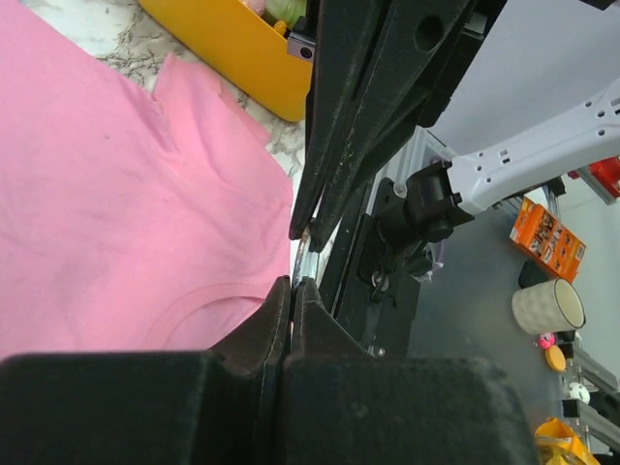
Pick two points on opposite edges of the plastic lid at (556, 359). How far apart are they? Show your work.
Actual size: about 4.8 cm
Opposite edges: (550, 347), (562, 371)
Apparent size = sqrt((562 - 550)^2 + (371 - 347)^2) = 27 px
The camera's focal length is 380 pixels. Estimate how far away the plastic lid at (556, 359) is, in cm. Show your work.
Distance from the camera = focal length * actual size / apparent size = 380 * 4.8 / 27 = 67.6 cm
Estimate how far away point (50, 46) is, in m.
0.40
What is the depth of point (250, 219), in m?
0.46
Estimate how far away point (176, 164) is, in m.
0.43
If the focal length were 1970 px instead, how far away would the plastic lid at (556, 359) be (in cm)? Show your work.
Distance from the camera = focal length * actual size / apparent size = 1970 * 4.8 / 27 = 350.2 cm
